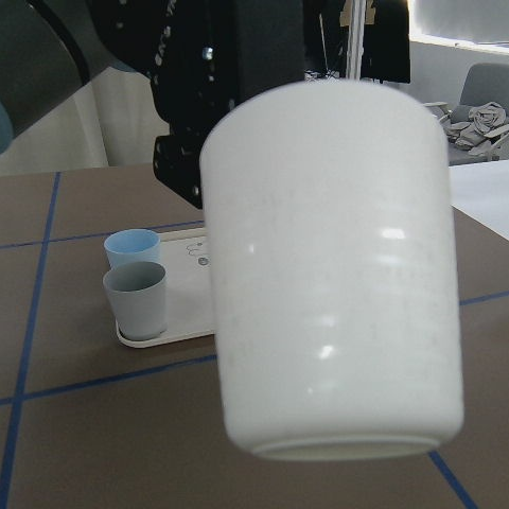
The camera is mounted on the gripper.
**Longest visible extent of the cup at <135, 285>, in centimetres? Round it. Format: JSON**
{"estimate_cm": 10}

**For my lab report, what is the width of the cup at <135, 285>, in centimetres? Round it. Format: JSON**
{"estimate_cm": 7}

